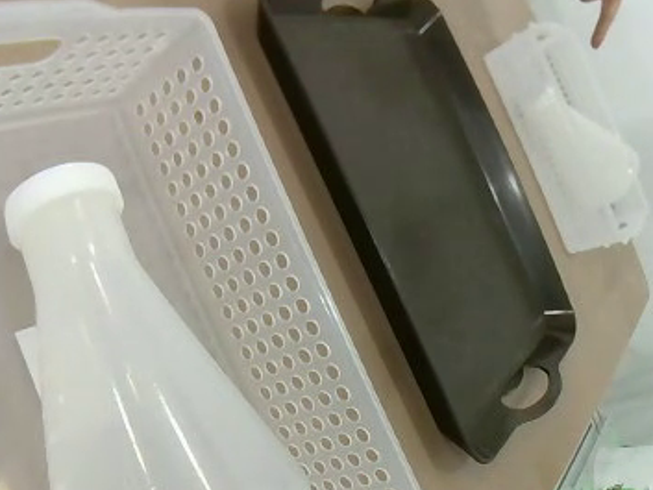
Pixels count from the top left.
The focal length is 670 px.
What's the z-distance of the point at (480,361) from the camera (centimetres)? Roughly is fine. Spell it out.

fifty-four centimetres

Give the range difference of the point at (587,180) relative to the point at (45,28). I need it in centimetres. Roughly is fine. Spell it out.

fifty-three centimetres

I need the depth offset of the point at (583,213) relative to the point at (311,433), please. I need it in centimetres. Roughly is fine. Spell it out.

forty-six centimetres

